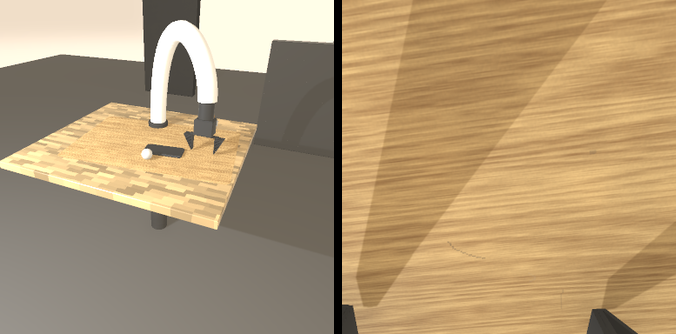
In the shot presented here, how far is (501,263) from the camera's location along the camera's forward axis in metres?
0.093

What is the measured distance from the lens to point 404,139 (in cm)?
7.4

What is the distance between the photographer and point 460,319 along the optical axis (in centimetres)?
10.1

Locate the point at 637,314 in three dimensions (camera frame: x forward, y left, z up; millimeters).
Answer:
(108, -48, -57)

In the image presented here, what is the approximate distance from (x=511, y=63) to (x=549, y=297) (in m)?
0.082

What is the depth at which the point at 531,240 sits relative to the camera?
0.091 metres

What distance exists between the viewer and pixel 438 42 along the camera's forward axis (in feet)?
0.217

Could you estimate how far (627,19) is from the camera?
0.229 feet

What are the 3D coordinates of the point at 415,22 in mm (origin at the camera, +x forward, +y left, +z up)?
(64, 23, 35)

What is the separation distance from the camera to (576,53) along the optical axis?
0.234 feet

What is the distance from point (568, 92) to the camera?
74mm

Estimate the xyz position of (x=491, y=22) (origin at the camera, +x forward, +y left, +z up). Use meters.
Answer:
(0.066, 0.005, 0.035)

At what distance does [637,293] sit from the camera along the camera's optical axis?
104 millimetres
